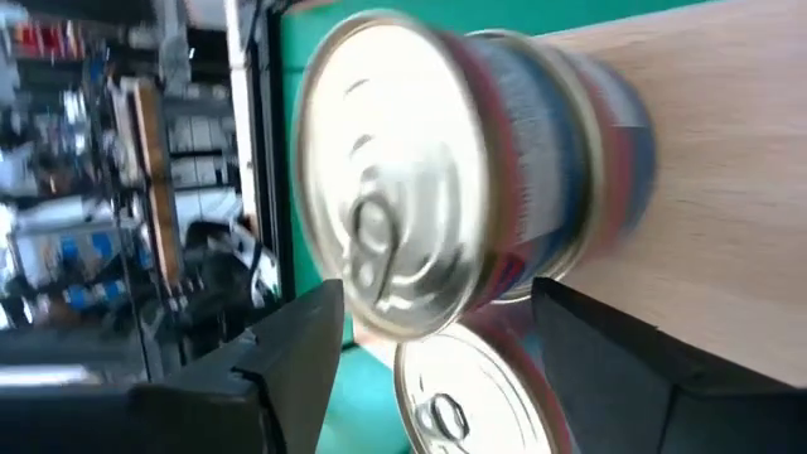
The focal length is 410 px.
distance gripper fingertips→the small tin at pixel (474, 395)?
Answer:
6.8 cm
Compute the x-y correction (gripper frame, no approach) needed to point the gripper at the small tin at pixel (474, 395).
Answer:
right: 1.7 cm / down: 6.0 cm
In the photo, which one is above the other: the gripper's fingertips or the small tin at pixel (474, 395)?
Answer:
the gripper's fingertips
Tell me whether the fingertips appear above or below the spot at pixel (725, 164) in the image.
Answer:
below
